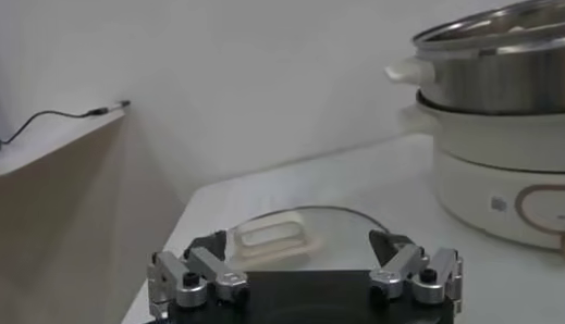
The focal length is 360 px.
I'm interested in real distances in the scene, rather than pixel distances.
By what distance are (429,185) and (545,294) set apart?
23.9 centimetres

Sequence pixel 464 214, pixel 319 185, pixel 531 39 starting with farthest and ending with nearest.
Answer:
pixel 319 185, pixel 464 214, pixel 531 39

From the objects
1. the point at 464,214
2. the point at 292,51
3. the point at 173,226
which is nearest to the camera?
the point at 464,214

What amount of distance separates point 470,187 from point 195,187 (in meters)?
0.58

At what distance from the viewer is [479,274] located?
35.2cm

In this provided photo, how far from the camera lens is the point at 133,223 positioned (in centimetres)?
83.4

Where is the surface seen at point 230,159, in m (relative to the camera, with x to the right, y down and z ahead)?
(-0.114, -0.006, 0.778)

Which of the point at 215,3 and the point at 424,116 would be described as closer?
the point at 424,116

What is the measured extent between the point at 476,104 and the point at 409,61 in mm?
103

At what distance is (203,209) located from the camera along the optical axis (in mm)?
661

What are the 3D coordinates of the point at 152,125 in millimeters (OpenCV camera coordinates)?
(-276, -78, 757)

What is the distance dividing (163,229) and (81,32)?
0.46m

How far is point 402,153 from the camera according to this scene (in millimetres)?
670

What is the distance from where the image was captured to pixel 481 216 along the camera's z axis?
38.4 centimetres

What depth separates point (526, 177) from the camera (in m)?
0.33

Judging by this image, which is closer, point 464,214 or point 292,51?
point 464,214

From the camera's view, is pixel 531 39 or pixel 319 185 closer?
pixel 531 39

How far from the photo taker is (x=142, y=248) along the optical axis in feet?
2.81

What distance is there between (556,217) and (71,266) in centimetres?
96.9

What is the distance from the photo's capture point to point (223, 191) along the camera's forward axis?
0.71 m

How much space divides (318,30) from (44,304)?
3.119ft

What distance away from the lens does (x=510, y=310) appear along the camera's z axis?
30.7cm

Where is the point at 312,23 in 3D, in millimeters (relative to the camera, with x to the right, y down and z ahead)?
(59, -268, 685)
